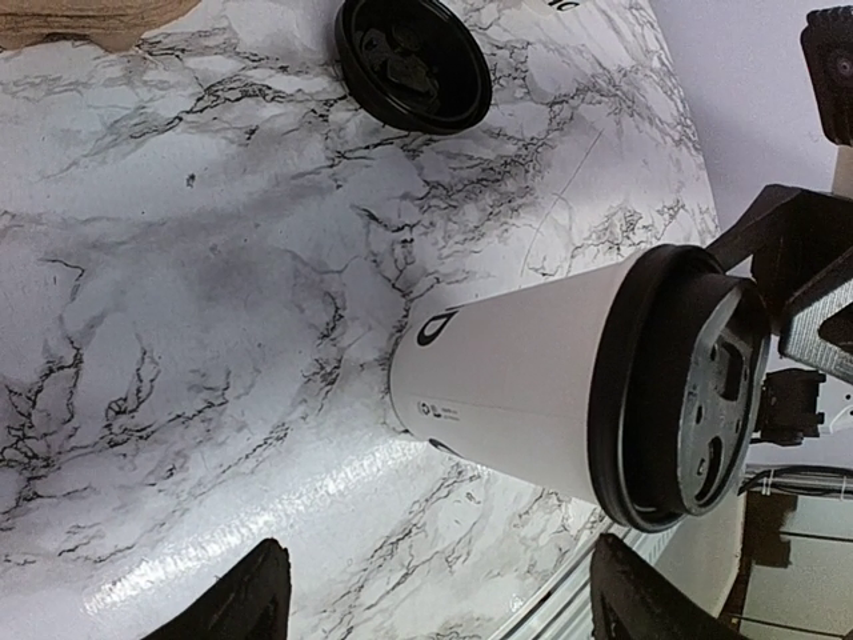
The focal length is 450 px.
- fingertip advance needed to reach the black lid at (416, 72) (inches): 7.0
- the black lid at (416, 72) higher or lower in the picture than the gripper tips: higher
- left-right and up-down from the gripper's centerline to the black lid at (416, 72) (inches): left 0.4 / up 4.7
